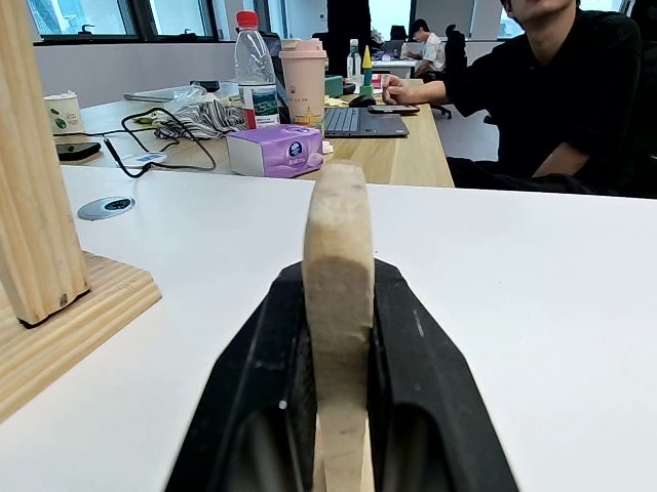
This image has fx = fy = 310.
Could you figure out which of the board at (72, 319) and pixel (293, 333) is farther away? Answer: the board at (72, 319)
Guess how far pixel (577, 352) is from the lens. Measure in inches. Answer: 7.2 in
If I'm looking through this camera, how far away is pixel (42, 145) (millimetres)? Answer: 166 mm
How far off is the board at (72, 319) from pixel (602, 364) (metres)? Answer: 0.310 m
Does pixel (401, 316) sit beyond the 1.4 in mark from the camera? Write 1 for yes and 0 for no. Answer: 1
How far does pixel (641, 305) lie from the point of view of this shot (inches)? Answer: 8.4 in
